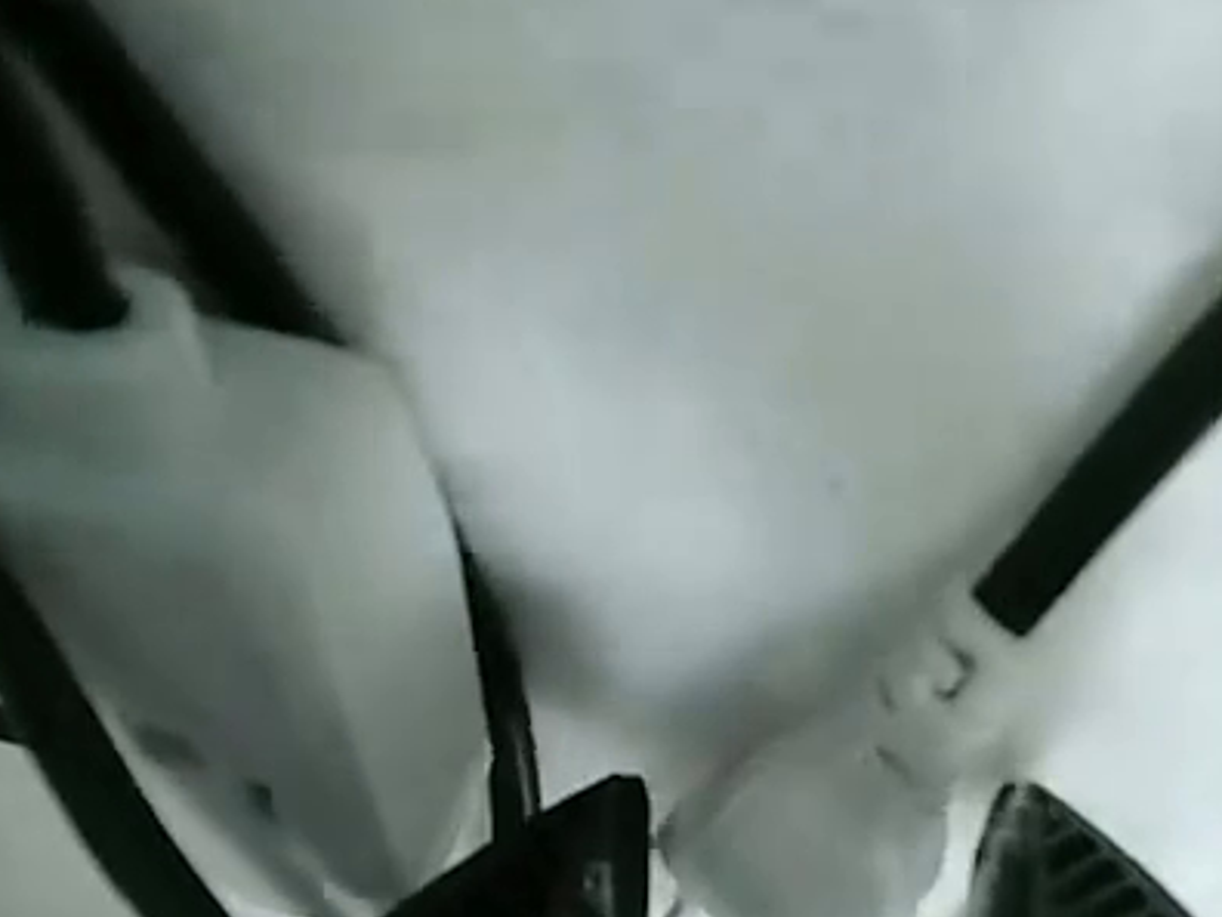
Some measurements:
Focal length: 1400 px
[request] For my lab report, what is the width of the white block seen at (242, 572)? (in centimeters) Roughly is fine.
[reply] 3
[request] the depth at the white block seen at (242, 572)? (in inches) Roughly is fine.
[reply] 3
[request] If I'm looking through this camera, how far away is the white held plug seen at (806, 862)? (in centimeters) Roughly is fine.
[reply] 12
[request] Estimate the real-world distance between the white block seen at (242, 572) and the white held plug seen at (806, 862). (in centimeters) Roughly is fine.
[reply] 5
